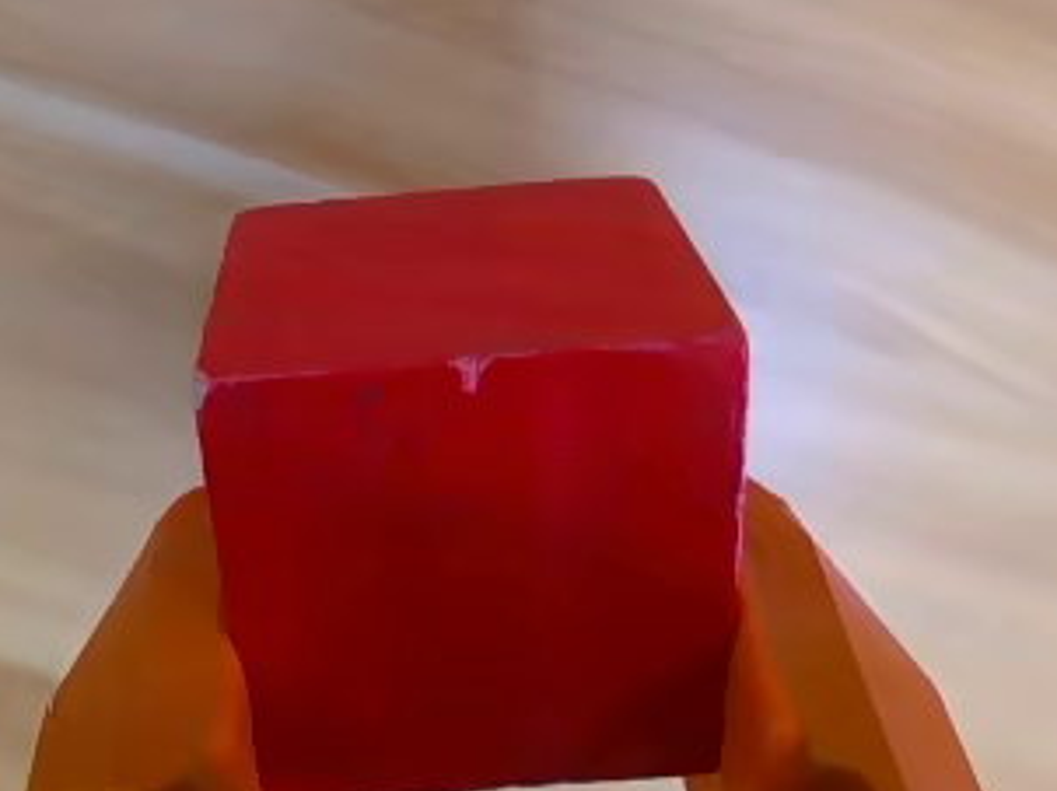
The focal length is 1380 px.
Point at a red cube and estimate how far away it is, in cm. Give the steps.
Location: (474, 393)
Edge pixels: (213, 508), (740, 469)
Size in the image = sqrt((740 - 213)^2 + (508 - 469)^2) = 528 px
Physical size: about 4.2 cm
Distance = focal length * physical size / size in the image = 1380 * 4.2 / 528 = 11.0 cm
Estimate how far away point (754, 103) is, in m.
0.164
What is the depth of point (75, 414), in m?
0.179
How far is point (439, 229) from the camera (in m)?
0.128
